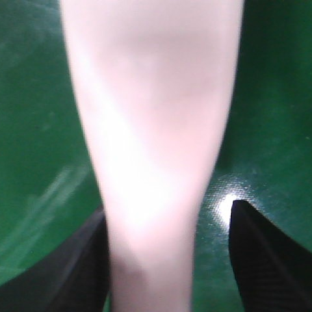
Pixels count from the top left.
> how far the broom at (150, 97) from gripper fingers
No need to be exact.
Estimated at 6 centimetres.
